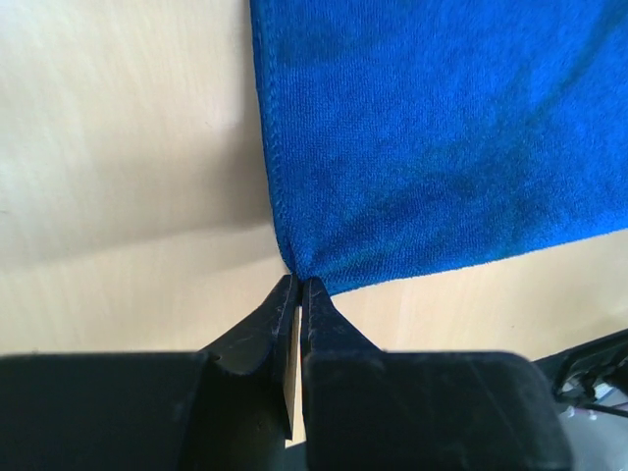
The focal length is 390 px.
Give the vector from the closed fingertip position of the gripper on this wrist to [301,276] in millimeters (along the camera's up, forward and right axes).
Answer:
(-1, 12, 1)

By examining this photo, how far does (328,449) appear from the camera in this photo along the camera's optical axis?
29 millimetres

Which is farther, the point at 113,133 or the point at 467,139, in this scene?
the point at 467,139

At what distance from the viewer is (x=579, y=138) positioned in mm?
192

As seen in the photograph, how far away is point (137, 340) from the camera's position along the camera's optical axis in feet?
0.612

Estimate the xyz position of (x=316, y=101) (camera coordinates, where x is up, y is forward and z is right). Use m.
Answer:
(0.053, 0.152, 0.001)

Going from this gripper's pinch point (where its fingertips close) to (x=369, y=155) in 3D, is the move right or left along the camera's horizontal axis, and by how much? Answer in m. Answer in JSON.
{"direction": "right", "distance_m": 0.029}

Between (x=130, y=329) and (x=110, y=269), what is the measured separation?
0.036 meters

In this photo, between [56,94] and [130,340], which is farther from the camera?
[130,340]

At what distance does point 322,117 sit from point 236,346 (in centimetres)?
10.5

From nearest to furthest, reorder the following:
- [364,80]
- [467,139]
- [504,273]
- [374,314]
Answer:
[364,80]
[467,139]
[374,314]
[504,273]

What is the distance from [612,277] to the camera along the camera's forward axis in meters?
0.334

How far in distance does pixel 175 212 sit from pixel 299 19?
90mm

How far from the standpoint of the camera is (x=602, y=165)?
19.9cm

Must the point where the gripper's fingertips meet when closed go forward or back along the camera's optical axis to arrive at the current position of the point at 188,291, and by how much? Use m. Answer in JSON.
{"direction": "forward", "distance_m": 0.034}

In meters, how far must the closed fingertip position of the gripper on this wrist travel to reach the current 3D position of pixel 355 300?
0.088

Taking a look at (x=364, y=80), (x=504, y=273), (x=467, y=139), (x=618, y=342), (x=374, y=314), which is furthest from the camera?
(x=618, y=342)

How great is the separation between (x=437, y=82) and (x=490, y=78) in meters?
0.028

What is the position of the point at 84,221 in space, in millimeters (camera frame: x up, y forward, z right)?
(6, 149, -90)

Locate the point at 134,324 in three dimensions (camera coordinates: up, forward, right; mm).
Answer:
(-42, 181, -85)

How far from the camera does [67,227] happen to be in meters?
0.148

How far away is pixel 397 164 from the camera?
0.170m

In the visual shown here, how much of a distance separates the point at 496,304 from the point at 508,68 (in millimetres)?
180

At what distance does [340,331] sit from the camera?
8.9cm

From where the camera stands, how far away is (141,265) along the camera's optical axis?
168 mm

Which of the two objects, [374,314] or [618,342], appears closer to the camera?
[374,314]

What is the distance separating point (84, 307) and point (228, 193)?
0.081m
